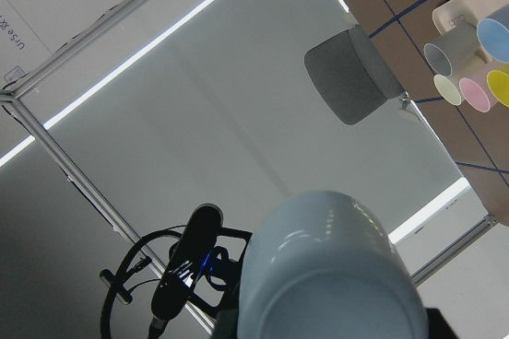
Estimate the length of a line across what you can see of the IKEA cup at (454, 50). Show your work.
Real span ≈ 7.2 cm
Opposite edges: (444, 33), (463, 66)
Span in pixels = √((463 - 444)² + (66 - 33)²) = 38 px
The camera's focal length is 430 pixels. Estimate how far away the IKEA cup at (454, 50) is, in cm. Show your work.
Depth = focal length · real span / span in pixels = 430 · 7.2 / 38 = 81.5 cm
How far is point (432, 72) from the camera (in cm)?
105.8
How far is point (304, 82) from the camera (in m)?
2.179
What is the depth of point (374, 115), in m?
2.256
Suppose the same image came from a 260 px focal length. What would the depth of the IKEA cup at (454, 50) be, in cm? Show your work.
Depth = focal length · real span / span in pixels = 260 · 7.2 / 38 = 49.3 cm
